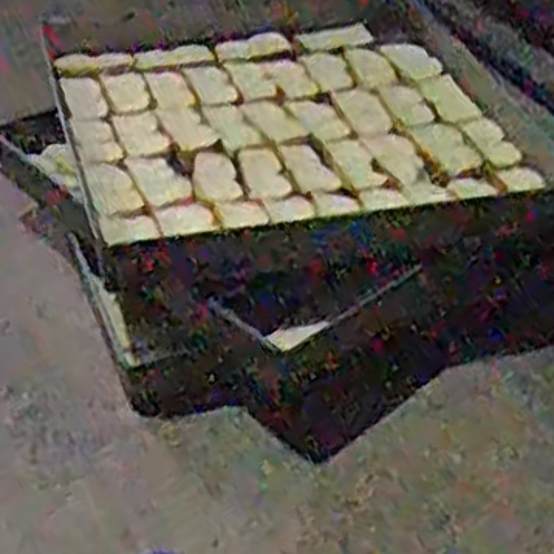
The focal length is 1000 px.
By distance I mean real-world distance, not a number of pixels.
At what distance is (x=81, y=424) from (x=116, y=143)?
0.301 metres

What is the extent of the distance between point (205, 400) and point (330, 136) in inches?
13.73

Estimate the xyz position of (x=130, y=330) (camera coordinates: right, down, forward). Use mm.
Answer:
(-142, 52, 976)

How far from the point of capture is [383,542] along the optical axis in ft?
2.968

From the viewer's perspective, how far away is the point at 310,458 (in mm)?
962

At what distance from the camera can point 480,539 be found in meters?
0.909

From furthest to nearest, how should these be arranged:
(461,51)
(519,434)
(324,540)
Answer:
(461,51), (519,434), (324,540)

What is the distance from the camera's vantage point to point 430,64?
1254 millimetres

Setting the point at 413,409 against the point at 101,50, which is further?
the point at 101,50

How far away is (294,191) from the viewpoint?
1056 mm

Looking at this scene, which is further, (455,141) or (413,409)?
(455,141)

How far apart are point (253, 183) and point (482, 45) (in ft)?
1.331

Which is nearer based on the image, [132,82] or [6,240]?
[6,240]

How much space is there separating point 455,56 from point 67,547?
2.471 ft

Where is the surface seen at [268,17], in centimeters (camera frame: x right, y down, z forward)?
(-1.1, -33.8, 129.6)

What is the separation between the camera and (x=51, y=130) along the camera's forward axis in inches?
47.46

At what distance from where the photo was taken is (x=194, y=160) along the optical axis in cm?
104.2

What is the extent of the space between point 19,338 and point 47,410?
0.091 meters

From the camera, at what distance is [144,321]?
97.3 cm

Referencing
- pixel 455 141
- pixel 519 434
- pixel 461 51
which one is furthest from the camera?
pixel 461 51

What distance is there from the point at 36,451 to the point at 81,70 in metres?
0.468

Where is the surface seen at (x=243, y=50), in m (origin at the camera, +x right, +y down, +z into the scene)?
(-0.043, -0.296, 1.298)

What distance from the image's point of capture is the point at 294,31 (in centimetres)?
129.7
